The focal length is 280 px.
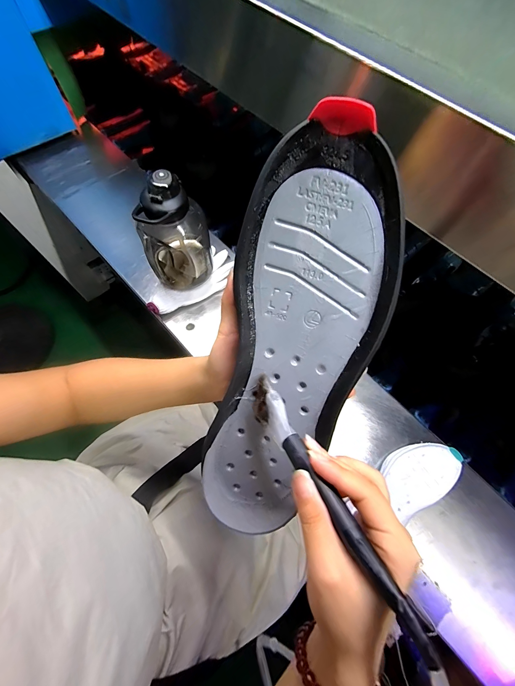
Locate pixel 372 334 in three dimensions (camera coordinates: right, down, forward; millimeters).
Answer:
(89, -7, 215)

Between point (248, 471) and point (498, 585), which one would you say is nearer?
point (248, 471)

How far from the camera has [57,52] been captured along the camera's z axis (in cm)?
71.2

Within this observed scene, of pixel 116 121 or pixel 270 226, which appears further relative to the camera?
pixel 116 121

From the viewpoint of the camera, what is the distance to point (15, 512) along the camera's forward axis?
0.167 meters

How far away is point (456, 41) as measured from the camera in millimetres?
261

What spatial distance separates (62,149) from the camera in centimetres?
77.3

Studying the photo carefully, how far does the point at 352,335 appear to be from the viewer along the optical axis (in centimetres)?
22.1

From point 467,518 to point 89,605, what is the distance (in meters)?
0.549

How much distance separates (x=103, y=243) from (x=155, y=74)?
79.0 centimetres

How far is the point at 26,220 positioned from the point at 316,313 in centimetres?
109.3

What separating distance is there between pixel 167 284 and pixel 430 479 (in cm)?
61.8

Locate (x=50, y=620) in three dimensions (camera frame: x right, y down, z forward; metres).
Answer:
(-0.110, 0.147, 0.148)

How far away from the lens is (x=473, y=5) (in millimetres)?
292

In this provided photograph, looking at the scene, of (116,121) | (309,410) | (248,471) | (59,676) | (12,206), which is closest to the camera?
(59,676)

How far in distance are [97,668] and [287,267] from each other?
28.2cm

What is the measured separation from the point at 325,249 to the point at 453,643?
0.566 metres

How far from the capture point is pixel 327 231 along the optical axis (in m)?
0.205

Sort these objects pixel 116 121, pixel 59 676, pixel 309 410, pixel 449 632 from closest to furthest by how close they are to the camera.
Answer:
pixel 59 676 < pixel 309 410 < pixel 449 632 < pixel 116 121

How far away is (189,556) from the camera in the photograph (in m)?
0.319

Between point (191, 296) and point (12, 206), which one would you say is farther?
point (12, 206)

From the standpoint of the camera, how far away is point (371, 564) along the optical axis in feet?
0.503

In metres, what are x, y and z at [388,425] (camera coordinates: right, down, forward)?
(0.243, 0.152, 0.516)
